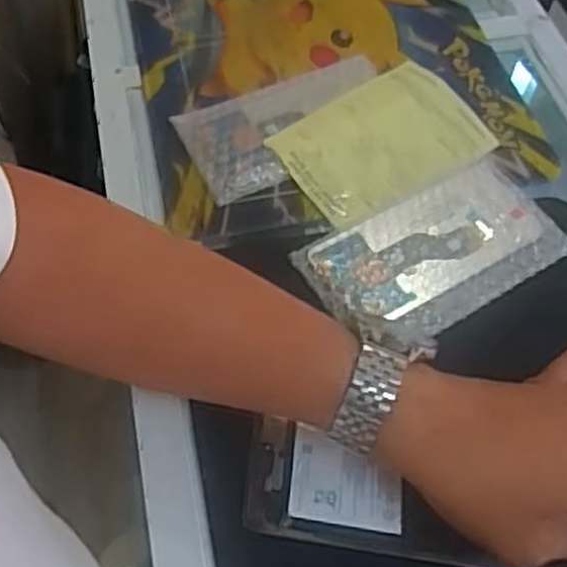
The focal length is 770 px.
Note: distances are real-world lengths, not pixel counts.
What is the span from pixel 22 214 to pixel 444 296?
0.918 feet

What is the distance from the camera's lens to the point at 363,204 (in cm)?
55.9

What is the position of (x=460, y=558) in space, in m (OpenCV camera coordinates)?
(0.092, 0.140, 0.443)

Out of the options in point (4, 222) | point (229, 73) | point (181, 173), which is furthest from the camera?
point (229, 73)

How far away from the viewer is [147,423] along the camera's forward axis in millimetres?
457

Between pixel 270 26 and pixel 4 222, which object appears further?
pixel 270 26

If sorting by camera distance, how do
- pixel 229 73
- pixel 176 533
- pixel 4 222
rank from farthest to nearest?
pixel 229 73 → pixel 176 533 → pixel 4 222

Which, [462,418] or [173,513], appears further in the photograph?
[173,513]

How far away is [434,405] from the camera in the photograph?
1.287 ft

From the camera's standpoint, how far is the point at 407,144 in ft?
1.916

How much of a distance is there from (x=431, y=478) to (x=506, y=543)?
0.045 m

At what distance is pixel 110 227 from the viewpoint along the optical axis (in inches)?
15.08

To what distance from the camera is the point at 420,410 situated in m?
0.387

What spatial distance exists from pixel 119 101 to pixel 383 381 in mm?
337

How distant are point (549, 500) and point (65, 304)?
243 mm

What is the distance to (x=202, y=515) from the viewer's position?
449 millimetres

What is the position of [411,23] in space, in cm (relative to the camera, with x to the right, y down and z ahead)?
(11.4, -22.9, 66.0)

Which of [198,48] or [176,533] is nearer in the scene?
[176,533]

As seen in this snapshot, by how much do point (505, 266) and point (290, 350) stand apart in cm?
21.8

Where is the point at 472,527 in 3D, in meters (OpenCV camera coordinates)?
(0.087, 0.110, 0.392)

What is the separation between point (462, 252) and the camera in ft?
1.774

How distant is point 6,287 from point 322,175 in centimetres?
26.4

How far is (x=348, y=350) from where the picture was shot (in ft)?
1.280
